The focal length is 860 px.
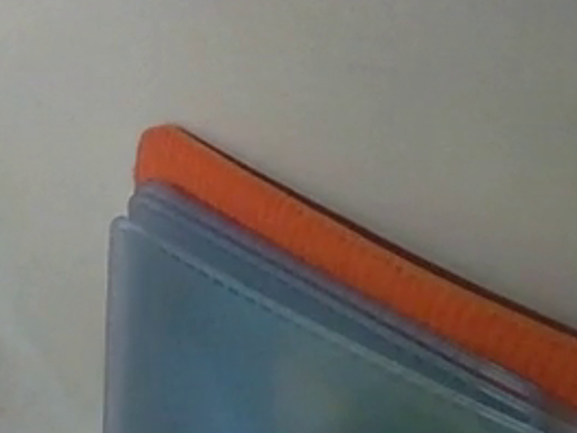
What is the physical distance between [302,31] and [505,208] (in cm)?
2.7

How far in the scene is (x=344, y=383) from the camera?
0.095 metres

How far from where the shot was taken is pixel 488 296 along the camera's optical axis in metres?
0.090

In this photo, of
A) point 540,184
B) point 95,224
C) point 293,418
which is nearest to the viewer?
point 540,184

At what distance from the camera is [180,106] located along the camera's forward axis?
4.18 inches

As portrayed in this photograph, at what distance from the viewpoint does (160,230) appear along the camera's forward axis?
10.8 centimetres

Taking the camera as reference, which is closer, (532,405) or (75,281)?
(532,405)

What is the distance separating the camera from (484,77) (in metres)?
0.080

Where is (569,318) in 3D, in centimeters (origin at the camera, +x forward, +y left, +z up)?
(8.5, -2.6, -0.9)

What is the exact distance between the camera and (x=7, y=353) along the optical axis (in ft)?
0.566

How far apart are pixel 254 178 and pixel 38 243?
0.194ft

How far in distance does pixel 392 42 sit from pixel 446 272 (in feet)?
0.080

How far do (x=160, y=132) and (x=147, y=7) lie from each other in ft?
0.053

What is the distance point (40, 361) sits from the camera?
6.44 inches

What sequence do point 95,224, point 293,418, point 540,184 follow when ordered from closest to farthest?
point 540,184
point 293,418
point 95,224

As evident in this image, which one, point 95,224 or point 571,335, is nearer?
point 571,335

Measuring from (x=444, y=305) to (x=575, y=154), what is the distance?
0.066 feet

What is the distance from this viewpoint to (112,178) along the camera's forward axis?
12.2cm

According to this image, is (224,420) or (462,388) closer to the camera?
(462,388)

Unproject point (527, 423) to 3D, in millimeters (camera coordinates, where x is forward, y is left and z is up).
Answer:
(82, -21, -19)

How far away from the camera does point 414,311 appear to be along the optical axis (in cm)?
9.1

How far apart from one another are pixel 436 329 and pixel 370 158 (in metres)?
0.018

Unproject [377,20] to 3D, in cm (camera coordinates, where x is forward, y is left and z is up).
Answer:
(8.4, -0.8, 1.9)
